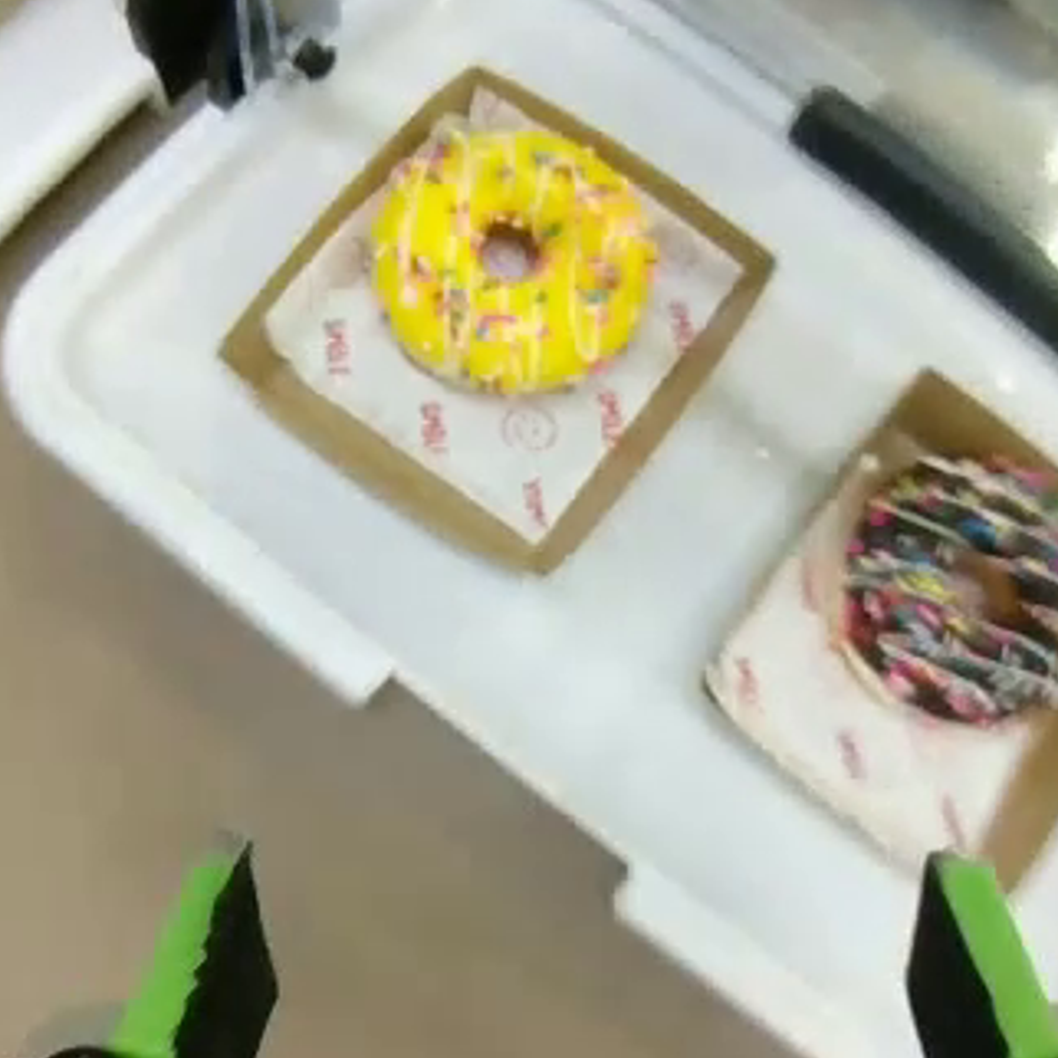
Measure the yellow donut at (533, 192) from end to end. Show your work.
Actual span: about 9.1 cm
Opposite edges: (376, 262), (652, 262)
Span in the image = 652 - 376 = 276 px
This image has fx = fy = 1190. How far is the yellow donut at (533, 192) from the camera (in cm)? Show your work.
Depth = focal length * actual span / span in the image = 1190 * 9.1 / 276 = 39.2 cm
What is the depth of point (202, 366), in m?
0.387
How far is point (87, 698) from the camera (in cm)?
37.6
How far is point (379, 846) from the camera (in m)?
0.378
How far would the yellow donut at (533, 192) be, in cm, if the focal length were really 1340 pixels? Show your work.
Depth = focal length * actual span / span in the image = 1340 * 9.1 / 276 = 44.2 cm
